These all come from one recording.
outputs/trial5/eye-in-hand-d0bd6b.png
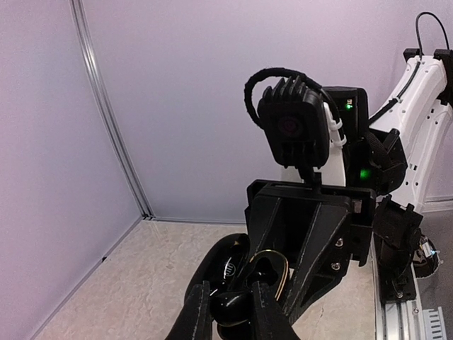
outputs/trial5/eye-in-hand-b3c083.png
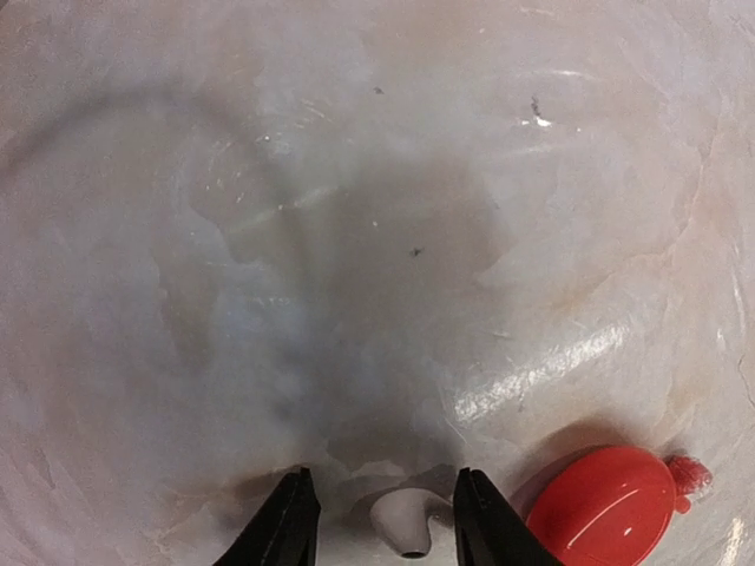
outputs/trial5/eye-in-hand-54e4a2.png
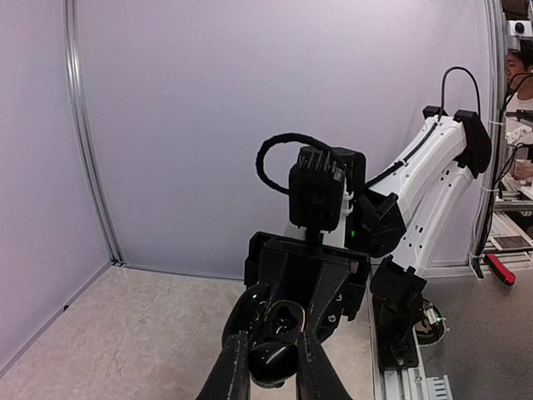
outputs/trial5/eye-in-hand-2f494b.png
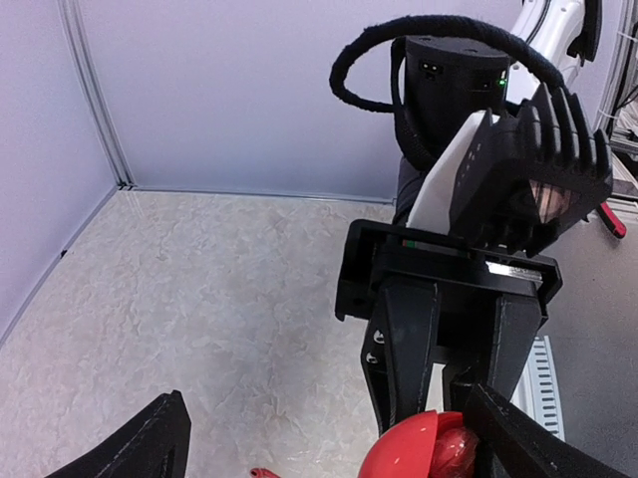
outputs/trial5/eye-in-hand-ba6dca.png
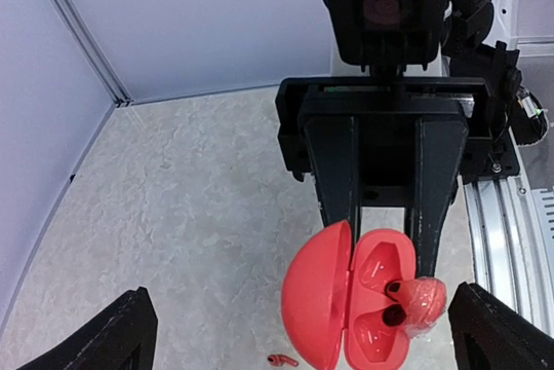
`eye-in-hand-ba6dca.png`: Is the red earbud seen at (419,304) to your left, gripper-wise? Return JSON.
{"result": false}
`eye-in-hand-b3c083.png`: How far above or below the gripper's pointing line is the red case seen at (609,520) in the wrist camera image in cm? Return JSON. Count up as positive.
{"up_cm": -0.6}
